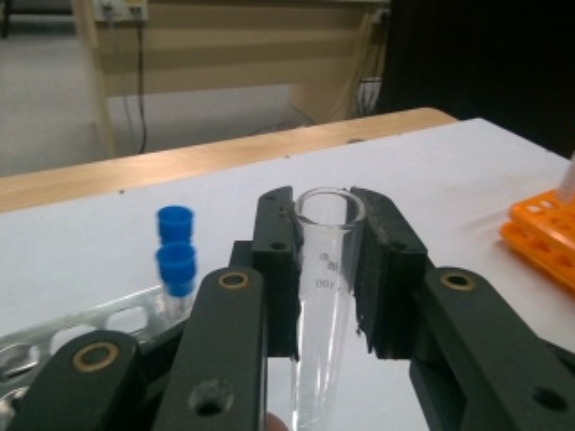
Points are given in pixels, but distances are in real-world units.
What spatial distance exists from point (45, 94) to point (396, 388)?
2.613 metres

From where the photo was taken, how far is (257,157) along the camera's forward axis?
1.710 feet

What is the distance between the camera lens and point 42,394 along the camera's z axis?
0.051 metres

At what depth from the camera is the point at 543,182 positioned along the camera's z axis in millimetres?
507

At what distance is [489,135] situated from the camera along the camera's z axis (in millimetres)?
619

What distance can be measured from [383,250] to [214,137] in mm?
1929

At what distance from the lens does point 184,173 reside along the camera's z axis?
0.471 meters

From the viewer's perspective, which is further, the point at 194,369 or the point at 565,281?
the point at 565,281

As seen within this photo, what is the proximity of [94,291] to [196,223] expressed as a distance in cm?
11.0

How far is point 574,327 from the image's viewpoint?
316 mm

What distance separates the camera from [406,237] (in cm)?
8.4

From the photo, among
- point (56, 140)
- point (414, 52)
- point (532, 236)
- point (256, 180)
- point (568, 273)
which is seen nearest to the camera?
point (568, 273)

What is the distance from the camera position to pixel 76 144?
1.805 m

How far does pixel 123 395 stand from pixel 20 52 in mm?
3593

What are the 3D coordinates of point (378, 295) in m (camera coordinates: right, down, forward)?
(0.019, 0.017, 0.083)

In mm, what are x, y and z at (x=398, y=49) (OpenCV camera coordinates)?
(404, -609, 1431)

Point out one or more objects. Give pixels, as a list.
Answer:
- clear uncapped test tube (324,297)

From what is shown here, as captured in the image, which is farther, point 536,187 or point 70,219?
point 536,187
